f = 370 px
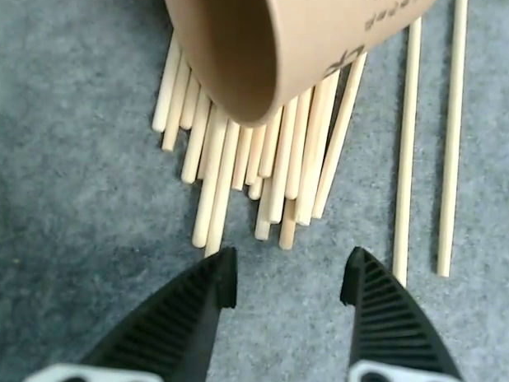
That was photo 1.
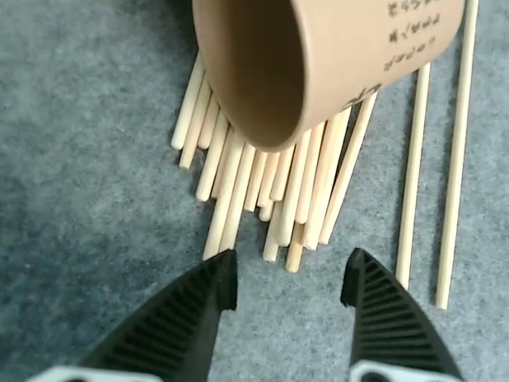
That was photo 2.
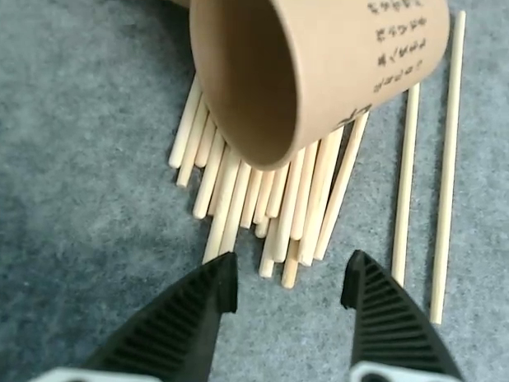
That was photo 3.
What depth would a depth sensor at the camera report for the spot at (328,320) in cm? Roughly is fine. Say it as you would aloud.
Sixteen centimetres

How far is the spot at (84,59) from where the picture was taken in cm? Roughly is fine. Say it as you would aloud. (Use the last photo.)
Eighteen centimetres

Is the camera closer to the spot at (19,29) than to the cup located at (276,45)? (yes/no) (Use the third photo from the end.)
No

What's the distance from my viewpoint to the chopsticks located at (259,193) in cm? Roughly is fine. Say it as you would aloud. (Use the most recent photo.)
Seventeen centimetres

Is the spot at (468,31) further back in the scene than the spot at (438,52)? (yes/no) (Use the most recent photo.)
Yes

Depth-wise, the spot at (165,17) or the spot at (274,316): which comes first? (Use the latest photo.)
The spot at (274,316)

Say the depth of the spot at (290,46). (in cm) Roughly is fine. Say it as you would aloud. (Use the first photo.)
Ten centimetres

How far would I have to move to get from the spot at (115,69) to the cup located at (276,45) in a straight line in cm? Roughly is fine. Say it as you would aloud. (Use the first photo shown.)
Nine centimetres

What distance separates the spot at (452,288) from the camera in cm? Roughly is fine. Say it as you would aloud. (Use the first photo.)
Seventeen centimetres

